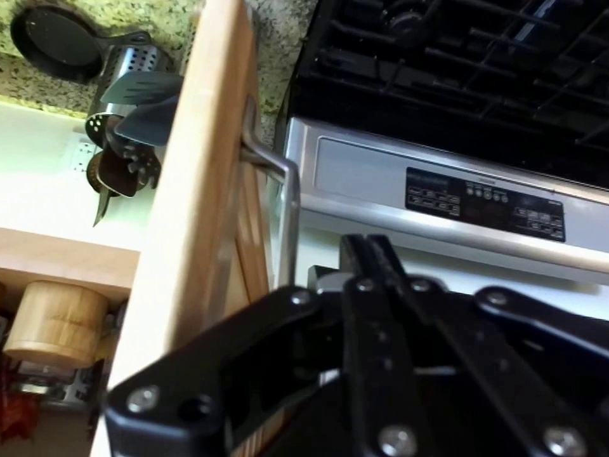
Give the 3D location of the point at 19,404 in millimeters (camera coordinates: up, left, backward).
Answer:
(-211, 343, -545)

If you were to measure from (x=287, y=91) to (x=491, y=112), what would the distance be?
15.59 inches

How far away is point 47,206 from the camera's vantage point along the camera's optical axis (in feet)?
2.511

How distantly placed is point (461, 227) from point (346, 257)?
2.319 ft

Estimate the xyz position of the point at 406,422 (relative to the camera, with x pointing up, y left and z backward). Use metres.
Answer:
(-0.030, -0.016, -0.072)

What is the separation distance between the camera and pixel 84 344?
46.1cm

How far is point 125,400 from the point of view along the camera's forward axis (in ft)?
0.270

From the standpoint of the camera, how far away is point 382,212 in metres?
0.783

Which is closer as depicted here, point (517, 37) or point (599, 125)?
point (517, 37)

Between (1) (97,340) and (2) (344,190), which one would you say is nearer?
(1) (97,340)

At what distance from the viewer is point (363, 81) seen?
0.876 m

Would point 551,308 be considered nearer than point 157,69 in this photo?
Yes

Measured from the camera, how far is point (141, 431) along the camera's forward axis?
77 millimetres

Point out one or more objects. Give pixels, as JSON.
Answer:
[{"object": "cabinet door", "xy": [186, 191]}]

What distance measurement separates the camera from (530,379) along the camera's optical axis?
0.086m

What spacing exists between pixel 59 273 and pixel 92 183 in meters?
0.370

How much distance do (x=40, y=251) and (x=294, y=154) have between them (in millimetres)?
437

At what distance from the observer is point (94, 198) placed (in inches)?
31.21
